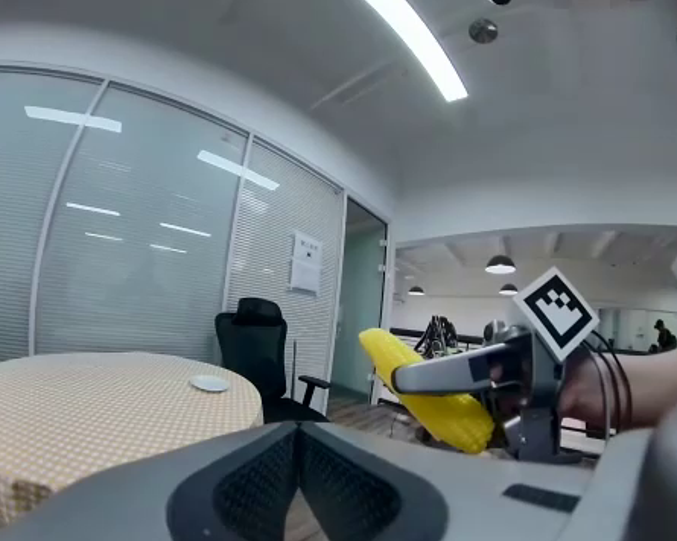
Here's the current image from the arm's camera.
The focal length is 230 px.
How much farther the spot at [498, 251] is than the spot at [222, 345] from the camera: 2.4 m.
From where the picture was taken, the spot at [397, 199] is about 3.3 m away.
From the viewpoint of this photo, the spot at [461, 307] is 3.6 m away.
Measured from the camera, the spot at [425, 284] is 4.0 m away.
